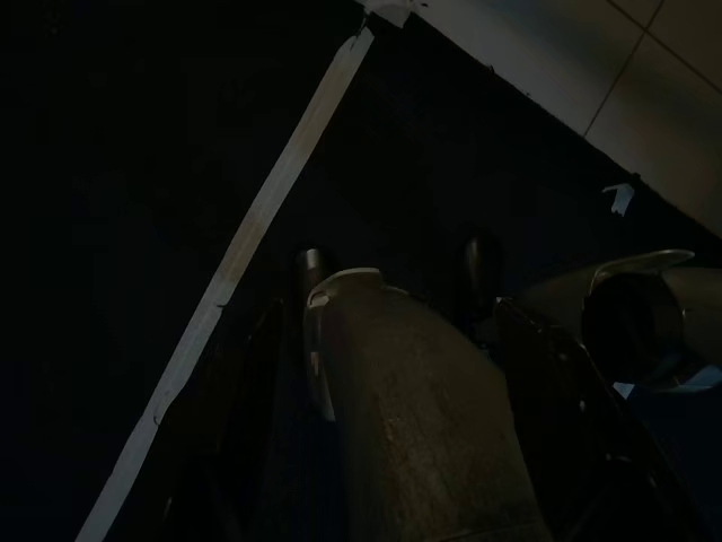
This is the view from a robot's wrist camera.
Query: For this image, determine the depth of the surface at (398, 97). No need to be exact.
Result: 635 mm.
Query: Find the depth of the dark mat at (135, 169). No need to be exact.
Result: Somewhere near 594 mm.
